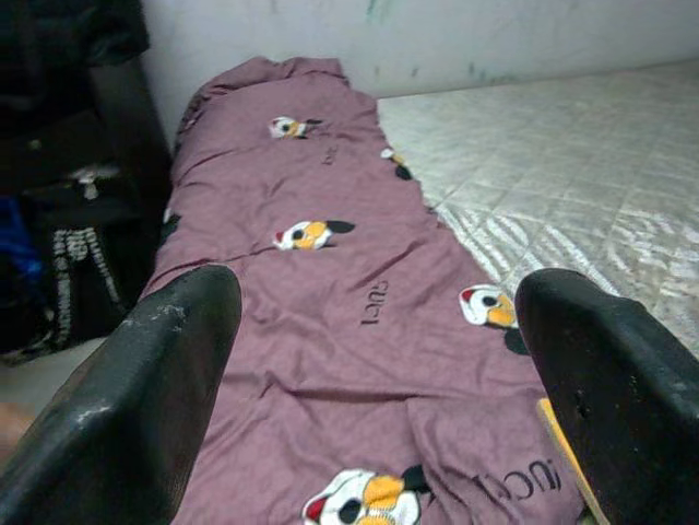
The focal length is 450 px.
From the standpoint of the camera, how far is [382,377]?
477 millimetres

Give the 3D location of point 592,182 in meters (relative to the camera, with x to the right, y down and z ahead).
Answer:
(0.457, -0.155, 0.843)

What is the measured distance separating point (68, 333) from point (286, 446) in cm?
85.6

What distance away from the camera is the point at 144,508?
0.207 feet

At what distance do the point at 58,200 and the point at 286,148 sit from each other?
20.62 inches

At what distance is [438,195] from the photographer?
2.771 feet

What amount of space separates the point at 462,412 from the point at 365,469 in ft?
0.34

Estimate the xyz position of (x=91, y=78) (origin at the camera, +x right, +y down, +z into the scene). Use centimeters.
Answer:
(-51.7, -36.6, 87.3)

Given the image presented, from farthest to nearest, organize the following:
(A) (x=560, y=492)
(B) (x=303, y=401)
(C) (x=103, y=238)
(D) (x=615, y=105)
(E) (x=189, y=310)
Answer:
(D) (x=615, y=105) → (C) (x=103, y=238) → (B) (x=303, y=401) → (A) (x=560, y=492) → (E) (x=189, y=310)

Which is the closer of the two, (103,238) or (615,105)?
(103,238)

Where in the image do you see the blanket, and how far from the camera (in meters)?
(327, 286), 0.613 meters

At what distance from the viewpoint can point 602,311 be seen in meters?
0.07

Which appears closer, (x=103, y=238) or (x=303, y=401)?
(x=303, y=401)

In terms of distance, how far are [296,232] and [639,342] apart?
68.5 cm

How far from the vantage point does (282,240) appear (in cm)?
71.7

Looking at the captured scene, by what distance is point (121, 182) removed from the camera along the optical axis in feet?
3.31

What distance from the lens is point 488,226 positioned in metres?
0.75

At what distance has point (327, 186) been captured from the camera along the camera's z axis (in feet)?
2.78
